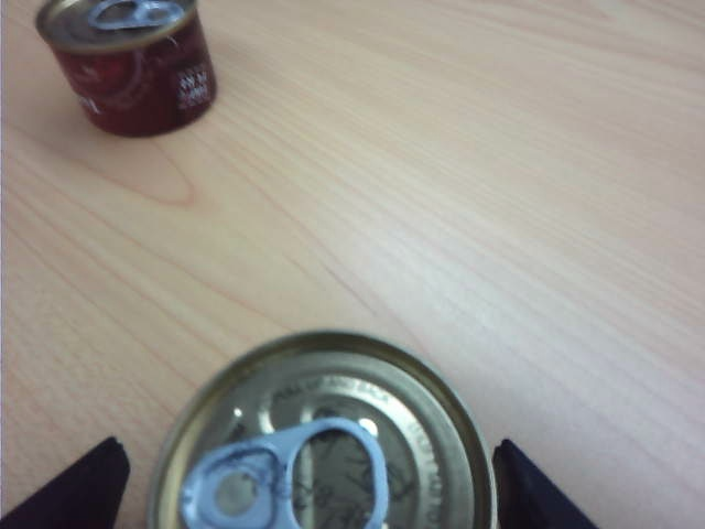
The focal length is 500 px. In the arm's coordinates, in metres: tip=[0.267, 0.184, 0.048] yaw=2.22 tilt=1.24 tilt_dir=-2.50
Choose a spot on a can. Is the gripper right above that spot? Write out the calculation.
Can: at (133, 57)
Spot straight below the gripper: (312, 458)
Error right in the picture ≈ -0.070 m
Error up in the picture ≈ 0.127 m
Picture right, in the arm's axes = (cos(yaw), sin(yaw)) = (cos(2.22), sin(2.22)) = (-0.605, 0.797)
Picture up, in the arm's axes = (-sin(yaw), cos(yaw)) = (-0.797, -0.605)
Move = error right × picture right + error up × picture up = -0.070 × (-0.605, 0.797) + 0.127 × (-0.797, -0.605) = (-0.059, -0.133) m
Target = tip + move = (0.267, 0.184) + (-0.059, -0.133) = (0.208, 0.051) m
Length of the move = √((-0.059)² + (-0.133)²) = 0.145 m
Lined up (within 0.02 m)? 0.145 ≥ 0.02, so no
